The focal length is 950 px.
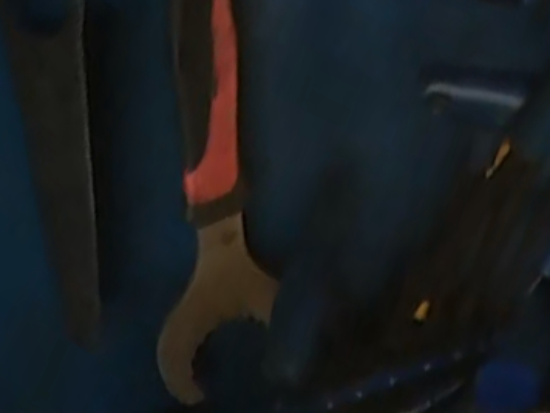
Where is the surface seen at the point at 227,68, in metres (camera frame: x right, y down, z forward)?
(-0.021, -0.061, 0.423)

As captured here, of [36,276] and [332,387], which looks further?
[332,387]

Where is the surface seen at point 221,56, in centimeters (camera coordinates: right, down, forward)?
(-2.3, -6.6, 41.9)

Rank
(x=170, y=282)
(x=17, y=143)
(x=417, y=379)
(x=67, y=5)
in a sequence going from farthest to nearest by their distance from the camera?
1. (x=417, y=379)
2. (x=170, y=282)
3. (x=17, y=143)
4. (x=67, y=5)

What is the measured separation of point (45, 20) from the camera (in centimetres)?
37.5

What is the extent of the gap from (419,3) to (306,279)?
154mm

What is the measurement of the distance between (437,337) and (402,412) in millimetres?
52

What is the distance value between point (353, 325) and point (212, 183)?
117mm

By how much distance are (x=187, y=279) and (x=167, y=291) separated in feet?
0.04

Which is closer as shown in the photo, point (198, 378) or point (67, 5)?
point (67, 5)

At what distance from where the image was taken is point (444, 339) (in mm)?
523

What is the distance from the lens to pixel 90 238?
0.42 meters

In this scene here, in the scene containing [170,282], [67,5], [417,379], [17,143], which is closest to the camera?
[67,5]

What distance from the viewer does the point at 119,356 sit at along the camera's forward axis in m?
0.48

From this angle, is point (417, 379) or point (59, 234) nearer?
point (59, 234)

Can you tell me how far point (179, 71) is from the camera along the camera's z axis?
0.42 metres

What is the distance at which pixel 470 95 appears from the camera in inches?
15.18

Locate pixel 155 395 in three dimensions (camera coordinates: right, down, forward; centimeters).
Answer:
(-6.1, 9.6, 48.8)

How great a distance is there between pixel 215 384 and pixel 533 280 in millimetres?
203

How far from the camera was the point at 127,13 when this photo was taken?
412mm

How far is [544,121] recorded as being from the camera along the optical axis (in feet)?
1.23

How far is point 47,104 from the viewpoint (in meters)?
0.39

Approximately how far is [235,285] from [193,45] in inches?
4.94
